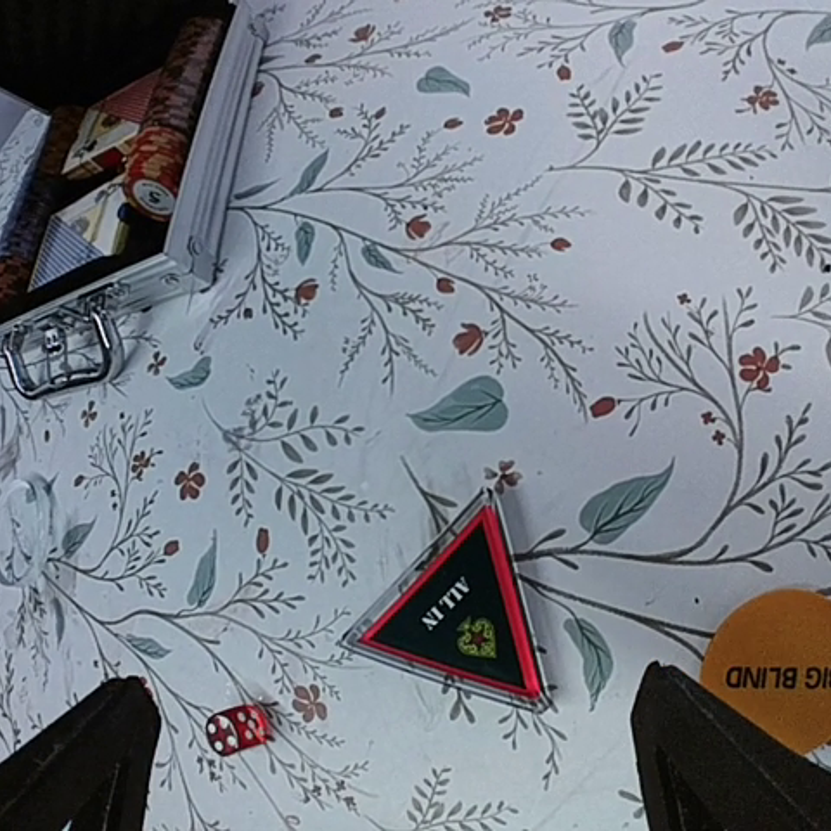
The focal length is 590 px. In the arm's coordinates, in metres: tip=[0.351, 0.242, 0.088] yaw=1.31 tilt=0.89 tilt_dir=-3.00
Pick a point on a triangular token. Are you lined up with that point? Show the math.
Triangular token: at (452, 618)
Spot straight below the gripper: (506, 673)
Error right in the picture: about -0.016 m
Error up in the picture: about 0.017 m
Picture right, in the arm's axes = (cos(yaw), sin(yaw)) = (cos(1.31), sin(1.31)) = (0.258, 0.966)
Picture up, in the arm's axes = (-sin(yaw), cos(yaw)) = (-0.966, 0.258)
Move = error right * picture right + error up * picture up = -0.016 * (0.258, 0.966) + 0.017 * (-0.966, 0.258) = (-0.021, -0.011) m
New position = tip + move = (0.351, 0.242) + (-0.021, -0.011) = (0.330, 0.231) m
Length of the move = sqrt((-0.021)^2 + (-0.011)^2) = 0.024 m
Lined up (within 0.02 m)? 0.024 >= 0.02, so no
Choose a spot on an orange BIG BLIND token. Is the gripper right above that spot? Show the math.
Orange BIG BLIND token: at (786, 657)
Spot straight below the gripper: (506, 673)
Error right in the picture: about 0.082 m
Error up in the picture: about -0.004 m
Picture right, in the arm's axes = (cos(yaw), sin(yaw)) = (cos(1.31), sin(1.31)) = (0.258, 0.966)
Picture up, in the arm's axes = (-sin(yaw), cos(yaw)) = (-0.966, 0.258)
Move = error right * picture right + error up * picture up = 0.082 * (0.258, 0.966) + (-0.004) * (-0.966, 0.258) = (0.025, 0.078) m
New position = tip + move = (0.351, 0.242) + (0.025, 0.078) = (0.376, 0.320) m
Length of the move = sqrt(0.025^2 + 0.078^2) = 0.082 m
Lined up (within 0.02 m)? 0.082 >= 0.02, so no
